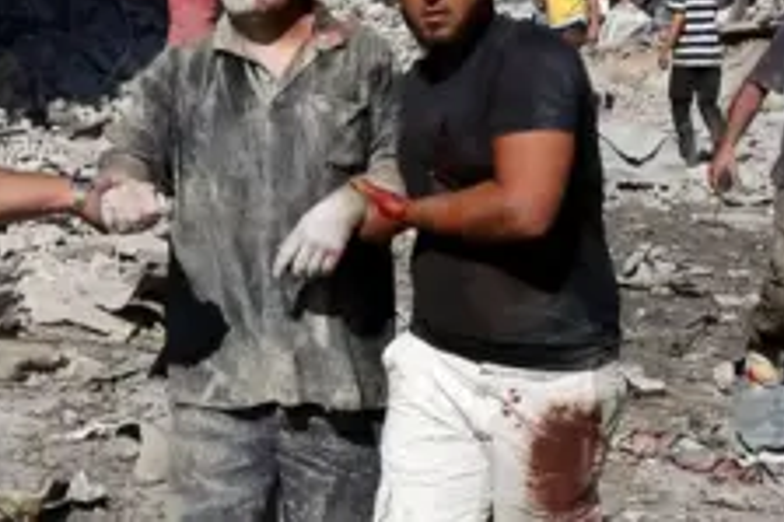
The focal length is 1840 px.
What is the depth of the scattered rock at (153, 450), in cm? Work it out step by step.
Endpoints: (156, 424), (148, 484)
Actual size ≈ 17.9 cm
Apparent size = √((156 − 148)² + (484 − 424)²) = 61 px
Distance from the camera = focal length × actual size / apparent size = 1840 × 17.9 / 61 = 539.9 cm
